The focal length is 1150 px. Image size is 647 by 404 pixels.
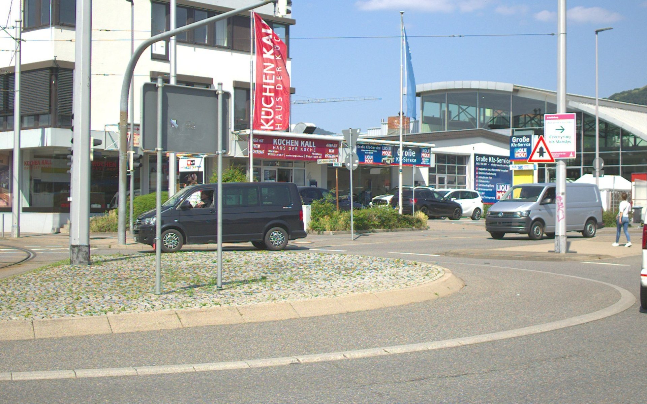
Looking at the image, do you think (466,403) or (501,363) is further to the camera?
(501,363)

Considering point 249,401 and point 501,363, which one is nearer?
point 249,401

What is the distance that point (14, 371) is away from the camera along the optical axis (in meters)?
9.42

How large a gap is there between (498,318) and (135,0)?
1588 inches

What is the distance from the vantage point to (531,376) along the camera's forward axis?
9649 millimetres

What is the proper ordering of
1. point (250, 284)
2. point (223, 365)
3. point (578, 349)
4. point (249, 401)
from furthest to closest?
point (250, 284) → point (578, 349) → point (223, 365) → point (249, 401)

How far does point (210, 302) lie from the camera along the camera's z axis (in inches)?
528

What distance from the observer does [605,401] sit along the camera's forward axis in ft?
28.2

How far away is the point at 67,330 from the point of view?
11.7m

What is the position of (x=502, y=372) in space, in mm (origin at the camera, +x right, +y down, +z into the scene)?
(1528, 1466, 9724)

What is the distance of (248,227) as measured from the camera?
32.5 meters

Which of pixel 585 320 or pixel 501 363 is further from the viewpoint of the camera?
pixel 585 320

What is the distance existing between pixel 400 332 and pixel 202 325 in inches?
83.2

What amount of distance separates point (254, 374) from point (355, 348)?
1572mm

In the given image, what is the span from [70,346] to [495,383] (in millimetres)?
4196

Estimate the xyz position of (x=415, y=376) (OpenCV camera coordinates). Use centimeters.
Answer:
(78, 147, 953)

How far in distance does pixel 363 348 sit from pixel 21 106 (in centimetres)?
4716

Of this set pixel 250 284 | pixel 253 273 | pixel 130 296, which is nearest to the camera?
pixel 130 296

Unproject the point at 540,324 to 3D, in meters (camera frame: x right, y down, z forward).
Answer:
(2.47, 1.41, 13.03)

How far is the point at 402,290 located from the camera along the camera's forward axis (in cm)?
1513

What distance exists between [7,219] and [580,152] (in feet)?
97.6

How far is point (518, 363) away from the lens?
1022cm

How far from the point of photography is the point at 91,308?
1297 centimetres
